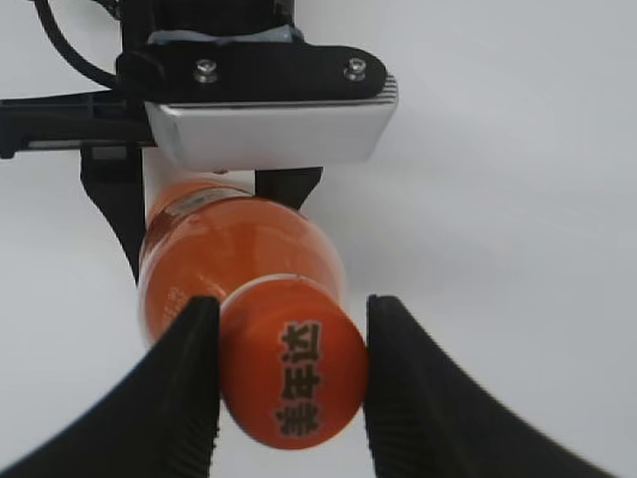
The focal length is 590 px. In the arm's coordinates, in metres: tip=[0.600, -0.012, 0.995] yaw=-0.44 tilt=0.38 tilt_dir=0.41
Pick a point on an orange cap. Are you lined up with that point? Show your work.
Orange cap: at (296, 364)
Going straight down, the gripper lands at: (295, 344)
Error right in the image ≈ -0.004 m
Error up in the image ≈ 0.001 m
Image right, in the arm's axes = (cos(yaw), sin(yaw)) = (cos(-0.44), sin(-0.44)) = (0.905, -0.426)
Image up, in the arm's axes = (-sin(yaw), cos(yaw)) = (0.426, 0.905)
Move = error right × image right + error up × image up = -0.004 × (0.905, -0.426) + 0.001 × (0.426, 0.905) = (-0.003, 0.003) m
Target = tip + move = (0.600, -0.012) + (-0.003, 0.003) = (0.597, -0.009) m
Distance to move = √((-0.003)² + 0.003²) = 0.004 m
Lined up (within 0.02 m)? 0.004 < 0.02, so yes
